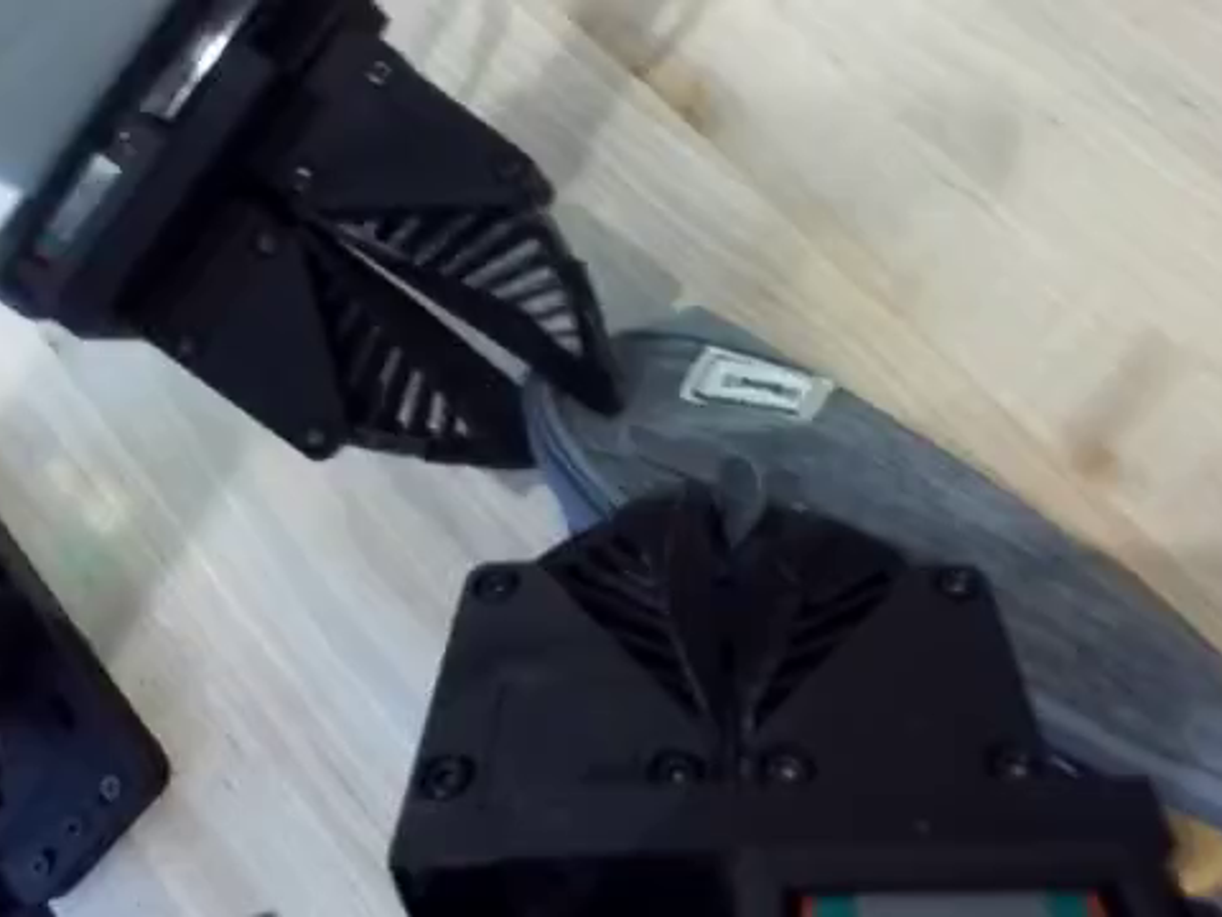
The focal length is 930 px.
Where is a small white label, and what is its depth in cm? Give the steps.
Position in the image: (742, 380)
Edge pixels: (690, 372), (824, 402)
Size in the image = sqrt((824 - 690)**2 + (402 - 372)**2) = 137 px
True size ~ 3.7 cm
Distance from the camera = focal length * true size / size in the image = 930 * 3.7 / 137 = 25.1 cm
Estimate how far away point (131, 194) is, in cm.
19.0
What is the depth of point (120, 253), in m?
0.194
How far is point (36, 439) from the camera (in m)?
0.360
